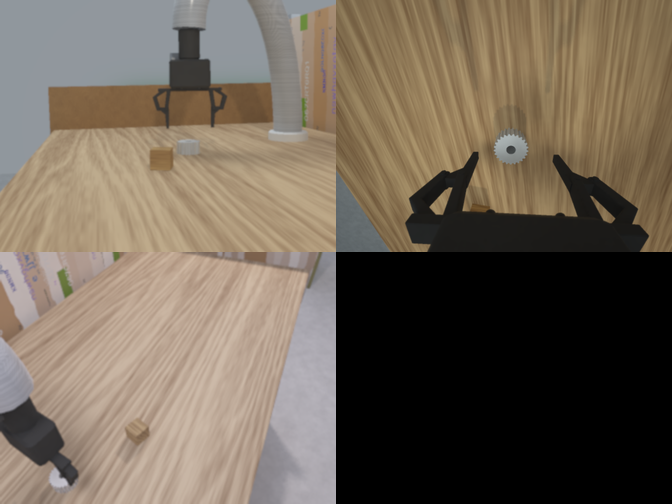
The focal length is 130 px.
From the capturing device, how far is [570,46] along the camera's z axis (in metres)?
0.148

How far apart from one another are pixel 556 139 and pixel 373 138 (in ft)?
0.916

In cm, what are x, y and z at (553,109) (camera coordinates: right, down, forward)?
(6.7, -2.2, 17.3)

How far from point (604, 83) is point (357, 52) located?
0.310 meters

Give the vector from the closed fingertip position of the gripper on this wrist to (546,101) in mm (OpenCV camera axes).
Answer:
(44, -67, 28)

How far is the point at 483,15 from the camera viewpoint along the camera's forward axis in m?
0.141

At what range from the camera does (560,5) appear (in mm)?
136

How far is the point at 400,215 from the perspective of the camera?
0.826 feet

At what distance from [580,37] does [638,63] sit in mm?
78

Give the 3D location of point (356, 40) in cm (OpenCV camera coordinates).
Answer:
(-17.9, -10.4, 15.4)

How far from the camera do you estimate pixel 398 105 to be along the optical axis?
17.9cm

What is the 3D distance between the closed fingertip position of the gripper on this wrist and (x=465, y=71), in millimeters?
122

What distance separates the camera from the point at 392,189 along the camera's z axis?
23.0 cm

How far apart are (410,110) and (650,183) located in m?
0.388

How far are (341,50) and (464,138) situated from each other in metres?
0.185

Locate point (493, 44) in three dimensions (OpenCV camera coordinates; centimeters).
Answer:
(-1.3, -9.6, 15.0)

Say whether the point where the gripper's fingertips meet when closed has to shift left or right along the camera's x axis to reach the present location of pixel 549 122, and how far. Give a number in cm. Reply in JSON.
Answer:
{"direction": "right", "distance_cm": 5.1}

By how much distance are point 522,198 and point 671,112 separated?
0.246 m

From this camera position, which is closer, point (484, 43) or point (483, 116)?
point (484, 43)

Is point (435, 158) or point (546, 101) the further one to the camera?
point (435, 158)

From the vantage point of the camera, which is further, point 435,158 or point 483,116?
point 435,158

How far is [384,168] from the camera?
0.706 feet

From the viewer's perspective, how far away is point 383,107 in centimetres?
18.0

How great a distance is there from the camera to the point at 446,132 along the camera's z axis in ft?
0.621
